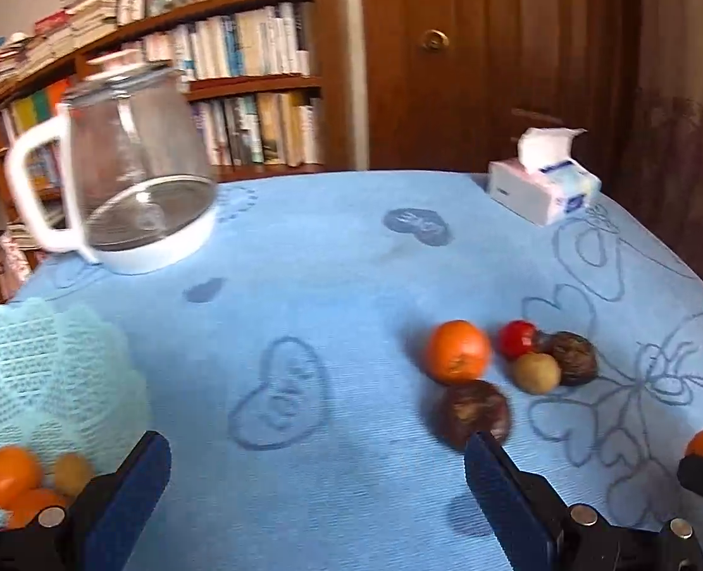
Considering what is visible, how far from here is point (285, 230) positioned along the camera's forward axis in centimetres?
37.6

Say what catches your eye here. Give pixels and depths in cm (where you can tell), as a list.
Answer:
- glass kettle (129, 168)
- small brownish fruit (73, 473): 14.6 cm
- bookshelf (249, 73): 94.0 cm
- pale green lattice basket (2, 370): 18.3 cm
- wooden door (496, 29): 88.3 cm

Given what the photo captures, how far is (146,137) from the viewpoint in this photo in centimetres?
28.7

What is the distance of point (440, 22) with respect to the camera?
35.82 inches

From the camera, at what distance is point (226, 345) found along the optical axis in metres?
0.250

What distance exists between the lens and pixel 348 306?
0.284m

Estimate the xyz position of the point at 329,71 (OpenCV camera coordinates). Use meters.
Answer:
(-0.042, -0.544, 0.882)

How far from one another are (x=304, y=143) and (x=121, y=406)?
967mm

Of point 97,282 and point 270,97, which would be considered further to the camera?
point 270,97

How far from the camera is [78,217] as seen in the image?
30.0cm

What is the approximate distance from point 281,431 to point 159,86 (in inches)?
11.62

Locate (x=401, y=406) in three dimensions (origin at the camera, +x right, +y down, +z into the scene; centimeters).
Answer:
(2.9, 6.9, 21.5)

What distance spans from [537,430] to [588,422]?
1.52 inches

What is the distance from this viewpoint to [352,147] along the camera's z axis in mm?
1170

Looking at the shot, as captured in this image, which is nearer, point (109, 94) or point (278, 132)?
point (109, 94)

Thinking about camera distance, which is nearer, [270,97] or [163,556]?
[163,556]

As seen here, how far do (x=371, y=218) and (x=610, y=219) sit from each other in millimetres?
316

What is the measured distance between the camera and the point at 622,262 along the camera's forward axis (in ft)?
1.128
